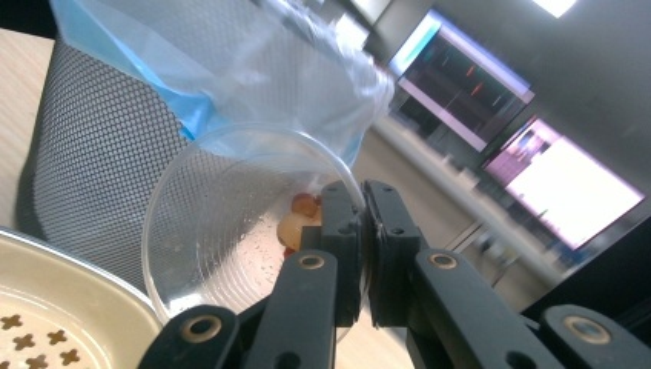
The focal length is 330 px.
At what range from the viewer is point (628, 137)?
2.133 metres

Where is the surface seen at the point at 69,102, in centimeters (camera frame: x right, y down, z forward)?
(-16.3, -5.2, 21.1)

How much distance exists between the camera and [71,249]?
246 mm

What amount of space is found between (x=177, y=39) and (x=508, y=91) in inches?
70.09

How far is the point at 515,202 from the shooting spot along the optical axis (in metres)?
1.663

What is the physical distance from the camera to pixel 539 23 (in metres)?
2.257

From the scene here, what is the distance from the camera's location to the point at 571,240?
1.577 metres

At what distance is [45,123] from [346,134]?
0.691 feet

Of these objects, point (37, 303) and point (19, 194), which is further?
point (19, 194)

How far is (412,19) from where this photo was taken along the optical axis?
250.3cm

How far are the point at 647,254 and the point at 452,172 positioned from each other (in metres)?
0.693

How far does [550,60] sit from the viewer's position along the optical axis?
226.7cm

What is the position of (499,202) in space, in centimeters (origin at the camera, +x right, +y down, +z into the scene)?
(88.8, 9.1, 168.9)

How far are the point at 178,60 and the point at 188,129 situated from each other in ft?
0.108

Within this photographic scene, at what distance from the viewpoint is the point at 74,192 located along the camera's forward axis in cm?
22.8

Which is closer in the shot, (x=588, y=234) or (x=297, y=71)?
(x=297, y=71)

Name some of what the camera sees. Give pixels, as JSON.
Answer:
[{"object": "mesh bin", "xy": [100, 154]}, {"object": "cup", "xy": [238, 223]}]
